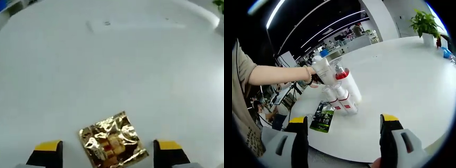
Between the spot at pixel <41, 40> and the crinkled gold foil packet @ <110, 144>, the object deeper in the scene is the spot at pixel <41, 40>.
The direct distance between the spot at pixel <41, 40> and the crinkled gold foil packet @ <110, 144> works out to twenty-six centimetres.
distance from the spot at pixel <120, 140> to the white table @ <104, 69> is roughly ten centimetres
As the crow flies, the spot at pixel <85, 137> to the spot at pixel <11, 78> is nineteen centimetres.
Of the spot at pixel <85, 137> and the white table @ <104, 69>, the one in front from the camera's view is the spot at pixel <85, 137>.
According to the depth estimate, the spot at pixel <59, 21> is twenty-five centimetres from the camera.
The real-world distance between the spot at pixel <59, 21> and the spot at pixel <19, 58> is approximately fifteen centimetres.
